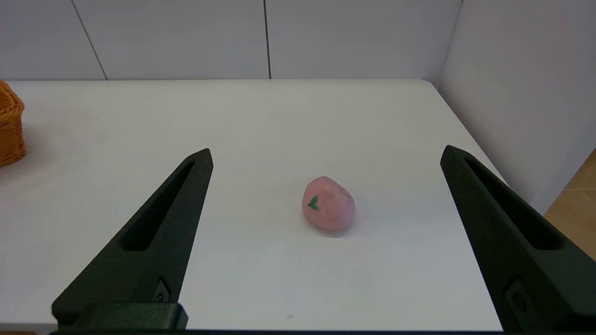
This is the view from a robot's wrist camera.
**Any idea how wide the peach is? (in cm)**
6.4 centimetres

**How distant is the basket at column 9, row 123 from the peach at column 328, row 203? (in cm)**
48.8 centimetres

